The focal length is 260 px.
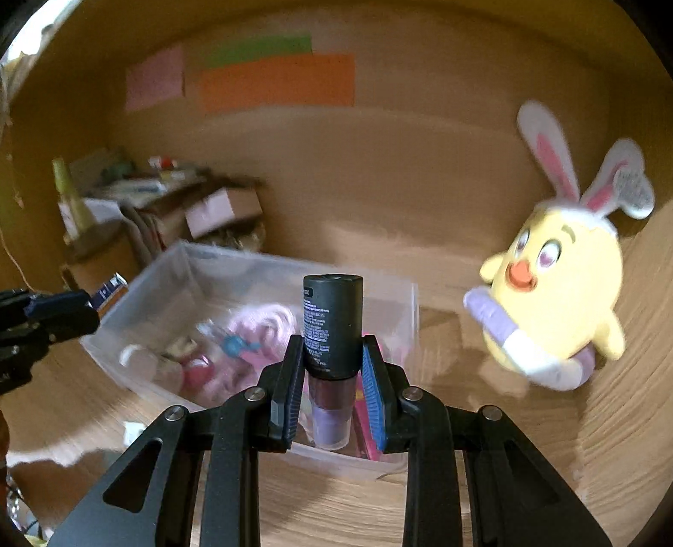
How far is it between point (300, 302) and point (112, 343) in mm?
195

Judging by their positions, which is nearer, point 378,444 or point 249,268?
point 378,444

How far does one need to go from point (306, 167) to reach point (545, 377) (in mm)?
328

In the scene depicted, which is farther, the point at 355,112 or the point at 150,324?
the point at 355,112

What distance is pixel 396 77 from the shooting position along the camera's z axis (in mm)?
214

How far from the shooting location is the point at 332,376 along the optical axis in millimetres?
104

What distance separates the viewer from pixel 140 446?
46 millimetres

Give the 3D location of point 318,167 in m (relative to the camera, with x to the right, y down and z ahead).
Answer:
(-0.020, -0.125, 0.295)

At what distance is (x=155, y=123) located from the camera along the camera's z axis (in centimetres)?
28.9

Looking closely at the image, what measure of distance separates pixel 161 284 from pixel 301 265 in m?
0.156

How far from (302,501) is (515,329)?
0.210m

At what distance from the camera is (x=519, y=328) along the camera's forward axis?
0.575 feet

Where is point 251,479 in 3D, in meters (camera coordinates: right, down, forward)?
(-0.020, 0.049, 0.046)

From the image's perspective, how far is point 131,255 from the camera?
0.791ft

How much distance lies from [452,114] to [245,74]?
9.56 inches

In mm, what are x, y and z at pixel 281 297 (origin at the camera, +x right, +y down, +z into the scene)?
(-57, 24, 269)

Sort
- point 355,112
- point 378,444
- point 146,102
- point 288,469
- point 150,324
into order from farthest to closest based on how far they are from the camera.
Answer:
point 146,102, point 355,112, point 150,324, point 288,469, point 378,444

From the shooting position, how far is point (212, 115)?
0.903 feet

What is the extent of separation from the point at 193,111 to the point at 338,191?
0.779 ft

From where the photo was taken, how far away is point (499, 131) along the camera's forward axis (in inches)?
8.44

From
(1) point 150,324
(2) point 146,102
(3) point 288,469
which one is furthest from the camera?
(2) point 146,102

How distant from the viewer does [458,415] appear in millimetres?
70
